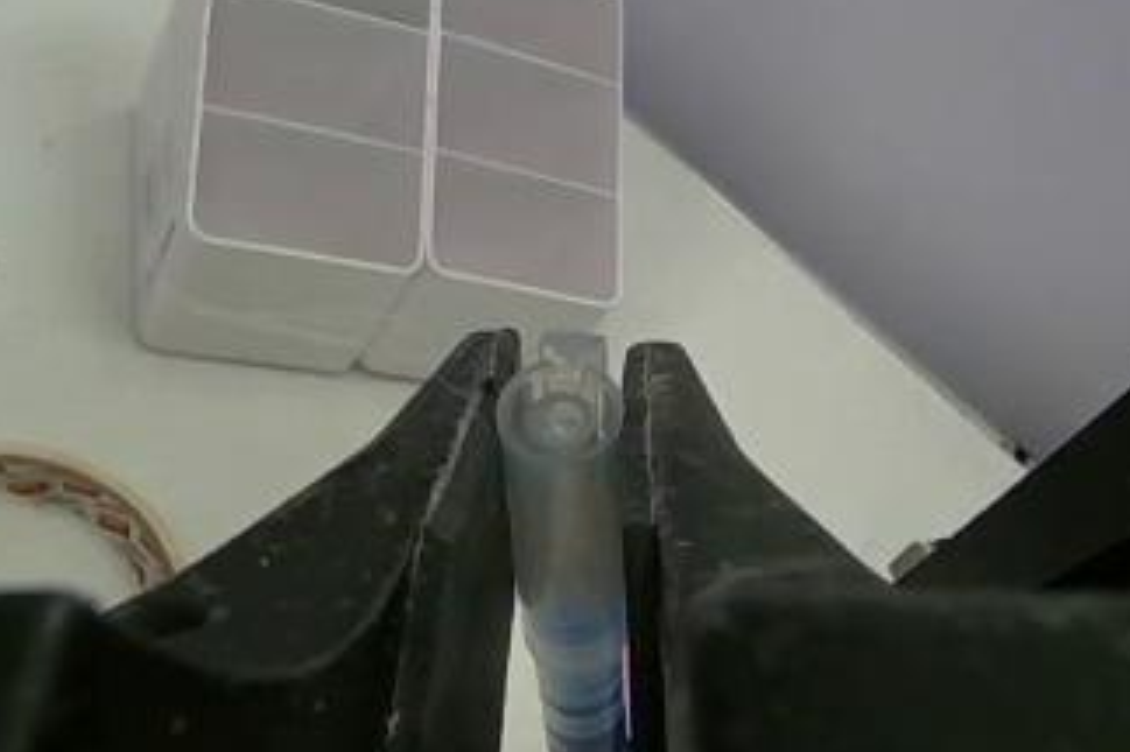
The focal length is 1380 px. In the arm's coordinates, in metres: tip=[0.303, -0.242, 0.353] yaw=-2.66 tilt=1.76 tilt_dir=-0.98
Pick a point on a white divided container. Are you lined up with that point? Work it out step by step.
White divided container: pixel (281, 113)
Going straight down, the gripper lands: below the picture
Error right in the picture ≈ -0.018 m
Error up in the picture ≈ 0.360 m
Picture right, in the arm's axes = (cos(yaw), sin(yaw)) = (cos(-2.66), sin(-2.66)) = (-0.886, -0.463)
Picture up, in the arm's axes = (-sin(yaw), cos(yaw)) = (0.463, -0.886)
Move = error right × picture right + error up × picture up = -0.018 × (-0.886, -0.463) + 0.360 × (0.463, -0.886) = (0.183, -0.311) m
Goal = tip + move = (0.303, -0.242) + (0.183, -0.311) = (0.486, -0.553) m
Distance to move = √(0.183² + (-0.311)²) = 0.361 m
Lined up (within 0.02 m)? 0.361 ≥ 0.02, so no
